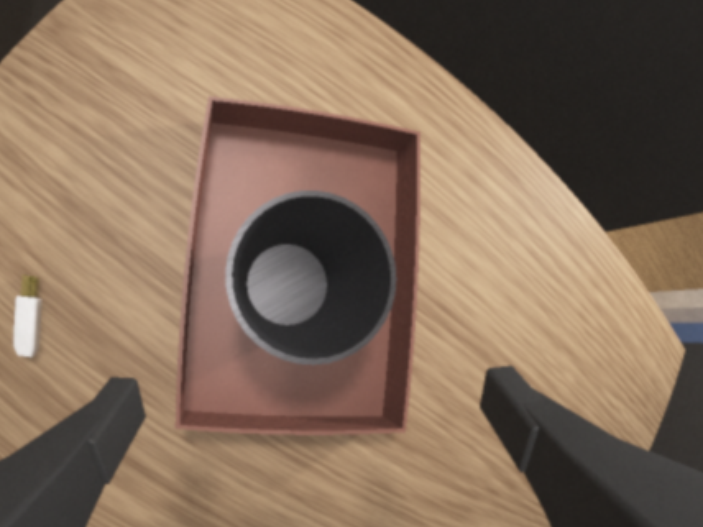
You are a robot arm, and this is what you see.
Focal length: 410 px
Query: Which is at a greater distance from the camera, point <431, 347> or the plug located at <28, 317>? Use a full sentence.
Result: Measured from the camera, the farther of point <431, 347> and the plug located at <28, 317> is point <431, 347>.
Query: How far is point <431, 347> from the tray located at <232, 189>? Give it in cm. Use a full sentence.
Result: The straight-line distance between point <431, 347> and the tray located at <232, 189> is 19 centimeters.
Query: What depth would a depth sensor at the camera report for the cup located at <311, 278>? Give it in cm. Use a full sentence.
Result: The cup located at <311, 278> has a depth from the camera of 28 centimeters.
